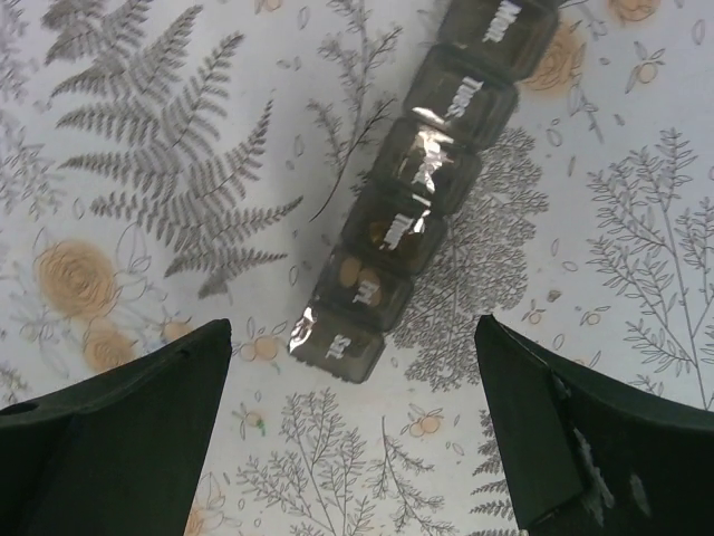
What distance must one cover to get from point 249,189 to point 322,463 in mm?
151

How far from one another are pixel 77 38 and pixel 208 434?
175 mm

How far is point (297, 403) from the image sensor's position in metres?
0.23

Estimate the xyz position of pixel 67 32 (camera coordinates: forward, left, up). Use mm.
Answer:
(184, 123, 102)

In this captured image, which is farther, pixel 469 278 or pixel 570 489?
pixel 469 278

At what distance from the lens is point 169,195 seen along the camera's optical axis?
0.661 ft

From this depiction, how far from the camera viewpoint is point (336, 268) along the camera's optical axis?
187 mm

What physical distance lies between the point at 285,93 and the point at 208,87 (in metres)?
0.03

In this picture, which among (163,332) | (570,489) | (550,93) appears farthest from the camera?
(163,332)

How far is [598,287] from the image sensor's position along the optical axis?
207 millimetres

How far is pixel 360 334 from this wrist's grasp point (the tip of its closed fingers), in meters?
0.04

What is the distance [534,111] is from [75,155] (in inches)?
8.10

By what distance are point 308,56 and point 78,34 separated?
9.8 cm

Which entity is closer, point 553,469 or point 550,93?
point 553,469

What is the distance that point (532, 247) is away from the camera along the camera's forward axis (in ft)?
0.67

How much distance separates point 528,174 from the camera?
7.64 inches

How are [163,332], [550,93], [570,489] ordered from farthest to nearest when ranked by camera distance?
[163,332]
[550,93]
[570,489]

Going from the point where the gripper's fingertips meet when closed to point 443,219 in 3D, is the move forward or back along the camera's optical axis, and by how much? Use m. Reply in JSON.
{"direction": "forward", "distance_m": 0.033}

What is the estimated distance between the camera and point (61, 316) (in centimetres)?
22.0

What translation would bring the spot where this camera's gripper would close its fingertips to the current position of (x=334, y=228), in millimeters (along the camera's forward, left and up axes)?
(55, 9, 40)

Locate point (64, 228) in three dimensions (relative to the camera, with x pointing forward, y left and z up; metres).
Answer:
(0.207, 0.140, 0.021)

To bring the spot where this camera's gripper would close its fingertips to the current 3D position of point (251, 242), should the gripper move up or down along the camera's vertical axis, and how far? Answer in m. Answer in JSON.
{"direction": "up", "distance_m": 0.033}

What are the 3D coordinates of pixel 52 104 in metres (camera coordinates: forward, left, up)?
(0.192, 0.135, 0.075)

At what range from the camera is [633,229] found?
0.20 meters

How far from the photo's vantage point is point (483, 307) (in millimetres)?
212

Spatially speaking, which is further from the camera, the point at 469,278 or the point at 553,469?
the point at 469,278

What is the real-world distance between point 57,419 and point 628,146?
22.0 cm
